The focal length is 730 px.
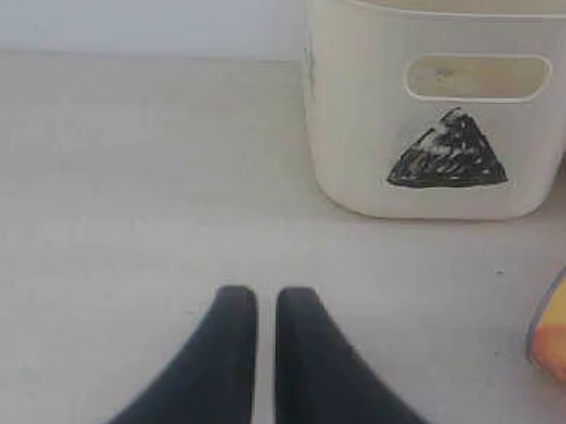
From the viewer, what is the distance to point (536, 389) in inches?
13.74

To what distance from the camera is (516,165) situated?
433mm

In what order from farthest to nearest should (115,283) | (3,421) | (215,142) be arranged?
(215,142), (115,283), (3,421)

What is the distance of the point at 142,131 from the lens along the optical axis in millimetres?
530

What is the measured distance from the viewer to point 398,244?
0.435 meters

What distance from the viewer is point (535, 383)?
35.1cm

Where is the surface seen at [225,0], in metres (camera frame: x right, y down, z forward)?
(-0.049, -0.180, 0.616)

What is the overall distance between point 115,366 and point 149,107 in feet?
0.876

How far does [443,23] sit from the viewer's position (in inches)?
14.53

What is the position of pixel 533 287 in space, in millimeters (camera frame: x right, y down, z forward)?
(138, 41, 409)

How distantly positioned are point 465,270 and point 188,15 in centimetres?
34.1

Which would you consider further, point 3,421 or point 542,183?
point 542,183

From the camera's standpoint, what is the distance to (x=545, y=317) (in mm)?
339

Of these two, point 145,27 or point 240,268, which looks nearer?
point 240,268

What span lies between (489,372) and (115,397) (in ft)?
0.570

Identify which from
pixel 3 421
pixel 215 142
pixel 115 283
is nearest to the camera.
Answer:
pixel 3 421

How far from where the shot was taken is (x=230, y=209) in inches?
17.89

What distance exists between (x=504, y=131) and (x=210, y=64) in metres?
0.304

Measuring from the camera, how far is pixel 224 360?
9.0 centimetres

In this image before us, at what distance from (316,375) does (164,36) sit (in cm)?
58.5

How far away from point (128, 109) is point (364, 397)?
1.652ft

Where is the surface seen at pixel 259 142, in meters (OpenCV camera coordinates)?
(-0.017, -0.051, 0.527)

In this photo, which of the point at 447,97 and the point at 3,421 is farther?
the point at 447,97
